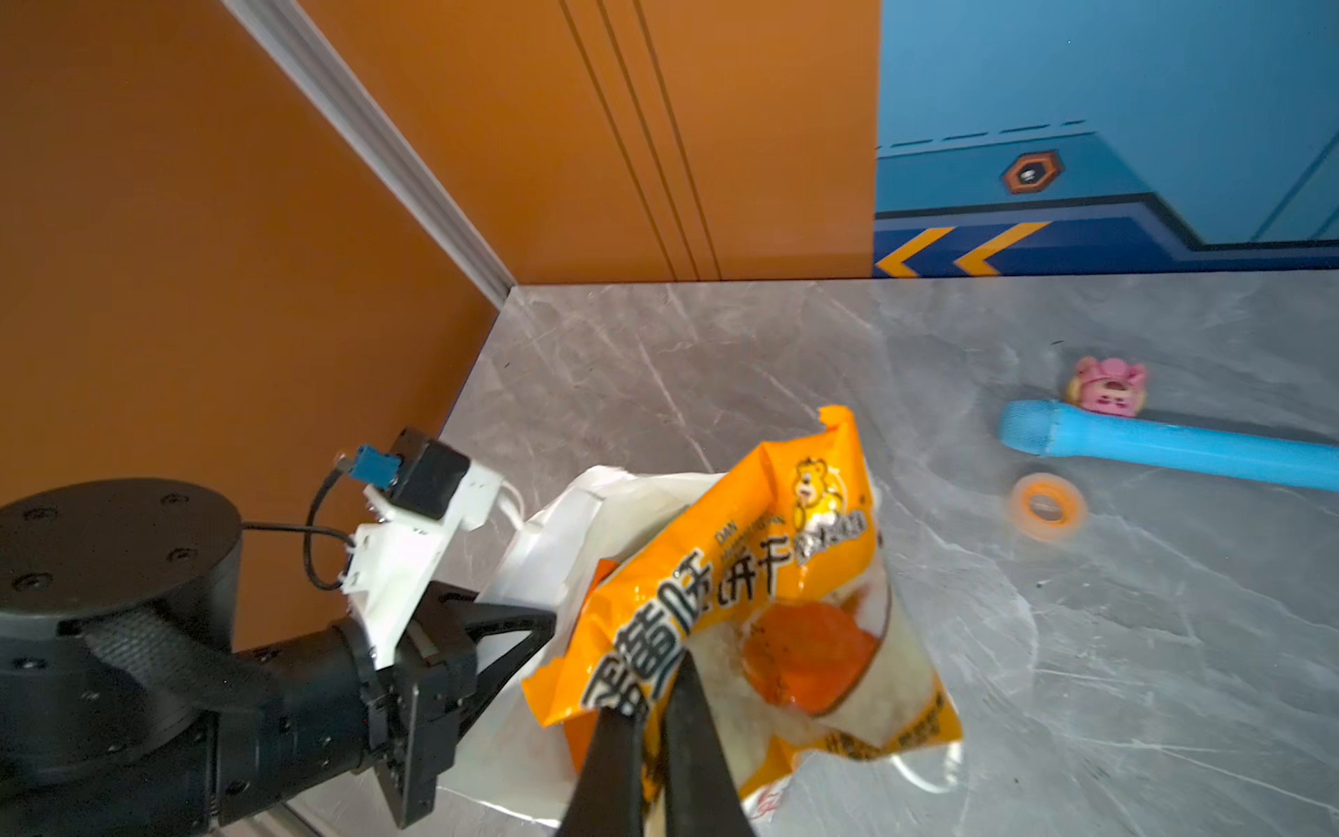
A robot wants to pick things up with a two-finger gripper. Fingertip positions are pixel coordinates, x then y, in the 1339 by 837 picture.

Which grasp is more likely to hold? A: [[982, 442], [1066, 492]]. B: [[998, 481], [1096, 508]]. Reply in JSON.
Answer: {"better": "B", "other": "finger_hits_object"}

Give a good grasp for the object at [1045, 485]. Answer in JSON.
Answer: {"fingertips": [[1002, 480], [1091, 540]]}

